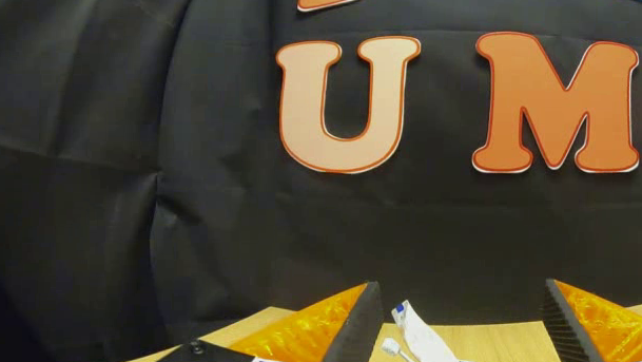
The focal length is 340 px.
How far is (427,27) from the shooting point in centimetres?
53.7

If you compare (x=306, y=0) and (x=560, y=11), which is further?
(x=306, y=0)

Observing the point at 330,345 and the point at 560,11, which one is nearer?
the point at 330,345

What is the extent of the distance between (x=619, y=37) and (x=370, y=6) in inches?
19.88

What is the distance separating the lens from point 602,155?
1.418 feet

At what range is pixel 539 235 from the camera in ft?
1.670

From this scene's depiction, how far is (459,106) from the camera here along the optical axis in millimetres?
537

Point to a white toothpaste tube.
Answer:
(427, 343)

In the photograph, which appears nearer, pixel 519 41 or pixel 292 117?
pixel 519 41

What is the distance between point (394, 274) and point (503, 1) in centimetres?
63.1

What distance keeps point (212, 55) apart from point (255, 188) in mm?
344

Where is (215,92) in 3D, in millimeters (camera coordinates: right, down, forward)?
(-250, -205, 712)

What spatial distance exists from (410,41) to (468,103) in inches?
6.79

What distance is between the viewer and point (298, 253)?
68.7 centimetres

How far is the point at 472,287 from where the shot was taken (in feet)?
1.844

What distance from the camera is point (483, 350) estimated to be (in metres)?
0.456

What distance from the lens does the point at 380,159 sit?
598mm

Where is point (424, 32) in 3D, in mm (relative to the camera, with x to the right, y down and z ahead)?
(172, -309, 540)
